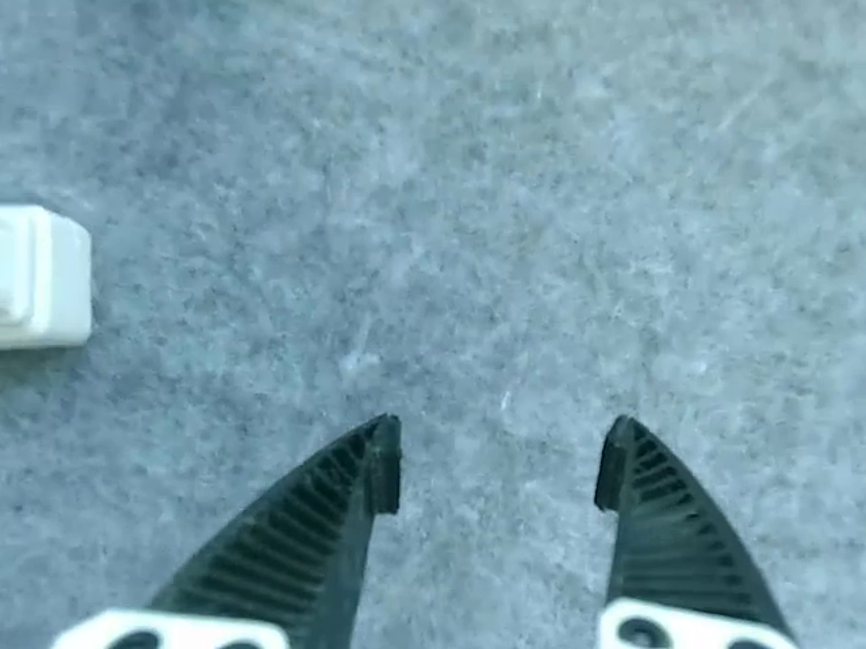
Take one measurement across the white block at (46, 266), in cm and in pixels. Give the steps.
Physical span ≈ 3.0 cm
Endpoints: (46, 208), (46, 346)
Span in pixels = 346 - 208 = 138 px
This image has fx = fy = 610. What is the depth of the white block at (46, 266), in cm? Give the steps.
Distance from the camera = focal length · physical span / span in pixels = 610 · 3.0 / 138 = 13.3 cm
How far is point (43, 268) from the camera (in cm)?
13.3
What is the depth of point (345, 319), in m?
0.15
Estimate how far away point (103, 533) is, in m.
0.14
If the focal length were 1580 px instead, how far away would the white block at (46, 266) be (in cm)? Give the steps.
Distance from the camera = focal length · physical span / span in pixels = 1580 · 3.0 / 138 = 34.3 cm
